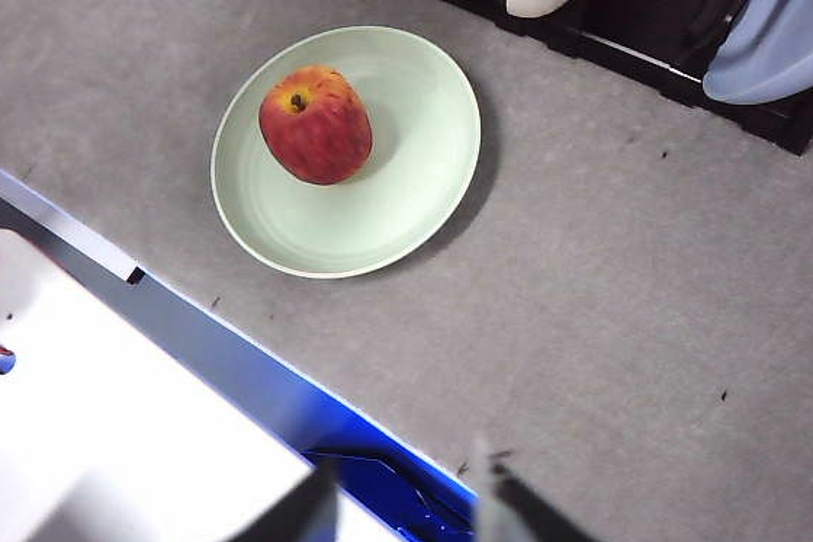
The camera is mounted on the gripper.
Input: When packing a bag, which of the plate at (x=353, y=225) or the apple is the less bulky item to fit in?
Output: the apple
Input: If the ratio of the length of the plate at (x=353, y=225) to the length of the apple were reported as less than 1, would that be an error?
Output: yes
